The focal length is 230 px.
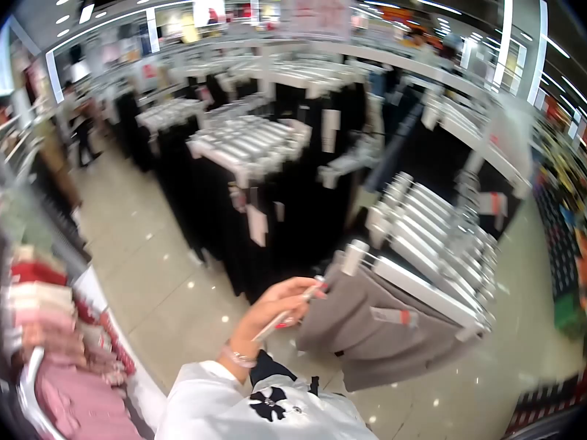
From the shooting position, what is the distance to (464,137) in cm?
34.0

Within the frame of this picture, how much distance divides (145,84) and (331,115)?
1940 millimetres

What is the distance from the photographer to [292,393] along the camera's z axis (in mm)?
273

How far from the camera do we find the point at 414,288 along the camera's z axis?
0.304m

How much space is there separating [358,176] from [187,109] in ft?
2.582

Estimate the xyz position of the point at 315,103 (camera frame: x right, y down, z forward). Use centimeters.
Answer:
(5.8, -30.2, 52.7)

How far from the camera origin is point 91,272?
122.5 cm

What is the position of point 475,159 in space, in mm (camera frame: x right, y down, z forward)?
(358, -117, 322)

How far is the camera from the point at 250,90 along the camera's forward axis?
2.210ft

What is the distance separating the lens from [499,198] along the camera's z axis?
0.308m

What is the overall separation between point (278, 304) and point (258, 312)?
3.6 cm

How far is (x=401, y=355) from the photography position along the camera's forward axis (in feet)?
1.348

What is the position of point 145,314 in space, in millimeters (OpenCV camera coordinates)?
(-1060, 682, 1256)

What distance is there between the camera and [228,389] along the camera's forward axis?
0.223m

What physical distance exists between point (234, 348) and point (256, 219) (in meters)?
0.300

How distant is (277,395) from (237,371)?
0.091 meters

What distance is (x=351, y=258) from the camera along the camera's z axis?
0.358 m
